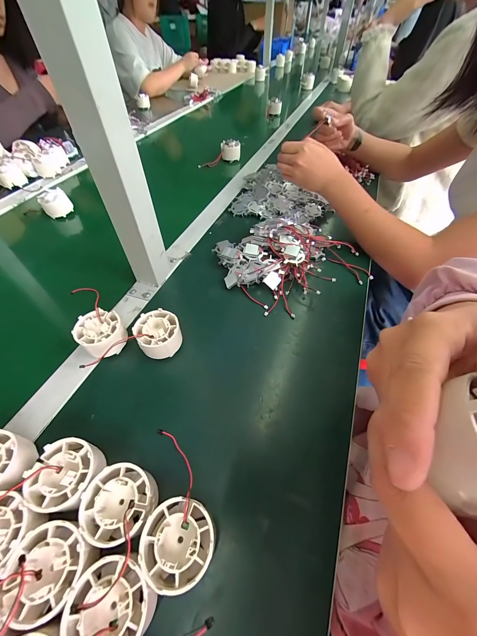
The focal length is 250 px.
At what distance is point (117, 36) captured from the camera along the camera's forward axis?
1.218 metres

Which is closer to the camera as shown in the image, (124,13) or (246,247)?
(246,247)

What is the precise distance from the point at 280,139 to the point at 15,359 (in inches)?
38.56

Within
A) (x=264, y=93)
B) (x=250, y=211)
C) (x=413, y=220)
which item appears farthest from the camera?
(x=264, y=93)

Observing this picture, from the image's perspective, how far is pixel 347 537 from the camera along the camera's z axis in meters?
0.276

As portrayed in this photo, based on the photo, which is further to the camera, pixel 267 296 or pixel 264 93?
pixel 264 93

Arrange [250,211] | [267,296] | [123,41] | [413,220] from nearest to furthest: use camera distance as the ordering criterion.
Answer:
1. [267,296]
2. [250,211]
3. [413,220]
4. [123,41]

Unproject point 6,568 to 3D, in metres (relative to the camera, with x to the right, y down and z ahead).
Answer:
(-0.158, 0.171, 0.172)

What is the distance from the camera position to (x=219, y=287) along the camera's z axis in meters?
0.383

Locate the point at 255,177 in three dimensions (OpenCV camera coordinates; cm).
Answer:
(4.1, -33.7, 60.6)

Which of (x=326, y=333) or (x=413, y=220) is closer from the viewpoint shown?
(x=326, y=333)

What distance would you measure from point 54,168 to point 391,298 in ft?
2.948

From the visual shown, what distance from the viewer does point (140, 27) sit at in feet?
4.426

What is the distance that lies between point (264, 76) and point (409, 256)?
1798 millimetres

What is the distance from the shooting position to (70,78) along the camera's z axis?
0.688 feet

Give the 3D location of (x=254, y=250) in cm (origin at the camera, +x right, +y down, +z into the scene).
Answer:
(2.5, -10.8, 40.4)

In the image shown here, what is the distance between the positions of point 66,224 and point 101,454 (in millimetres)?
514

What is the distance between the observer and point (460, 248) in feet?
1.209

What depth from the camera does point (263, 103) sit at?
1690 millimetres

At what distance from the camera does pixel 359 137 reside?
570 millimetres

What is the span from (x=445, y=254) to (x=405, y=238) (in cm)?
6.0

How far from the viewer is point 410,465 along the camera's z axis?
0.274 ft

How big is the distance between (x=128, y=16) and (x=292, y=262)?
1.882 m
